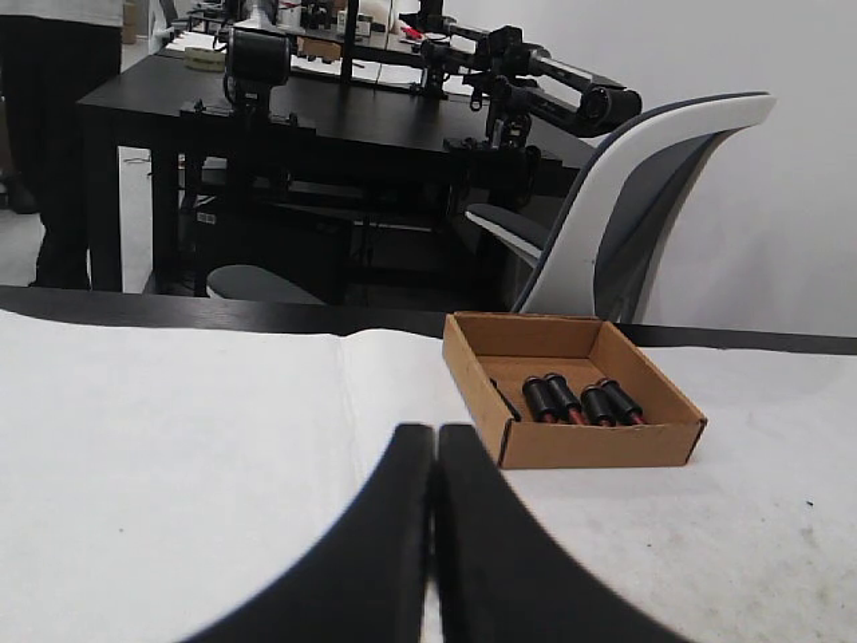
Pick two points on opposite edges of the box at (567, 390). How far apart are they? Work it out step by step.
Physical size ≈ 16.5 cm
Edge pixels: (459, 390), (678, 390)
Apparent size = 678 - 459 = 219 px
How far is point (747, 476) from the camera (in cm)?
48.7
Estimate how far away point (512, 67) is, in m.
1.14
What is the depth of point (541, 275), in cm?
66.5
